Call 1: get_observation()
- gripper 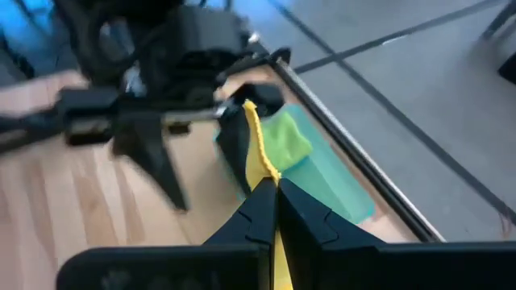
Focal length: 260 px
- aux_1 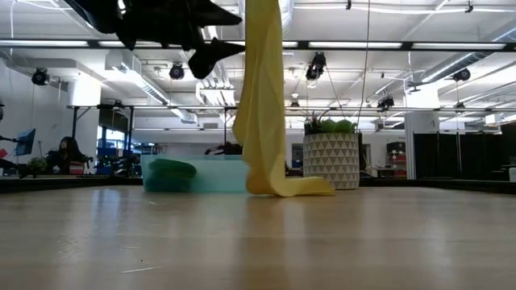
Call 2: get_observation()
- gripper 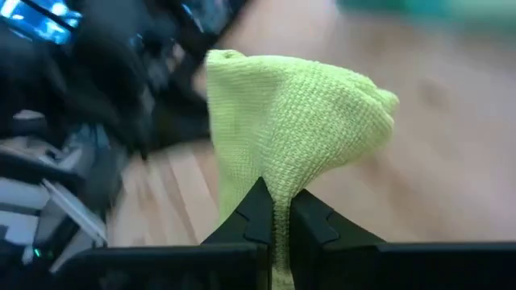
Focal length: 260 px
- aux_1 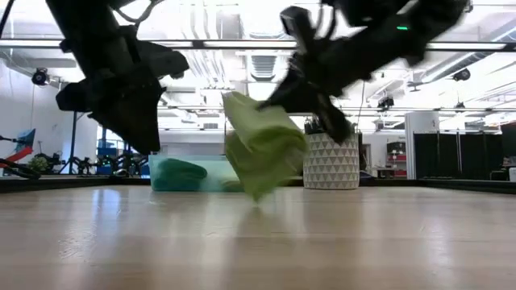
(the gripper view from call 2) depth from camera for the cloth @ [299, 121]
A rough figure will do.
Depth: 9 centimetres.
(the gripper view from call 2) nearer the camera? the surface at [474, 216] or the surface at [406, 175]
That would be the surface at [474, 216].
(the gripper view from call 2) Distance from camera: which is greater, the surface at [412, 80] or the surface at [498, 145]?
the surface at [412, 80]
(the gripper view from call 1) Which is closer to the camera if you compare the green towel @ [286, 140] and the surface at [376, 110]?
I'd say the green towel @ [286, 140].
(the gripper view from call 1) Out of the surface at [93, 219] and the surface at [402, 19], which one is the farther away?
The more distant is the surface at [402, 19].
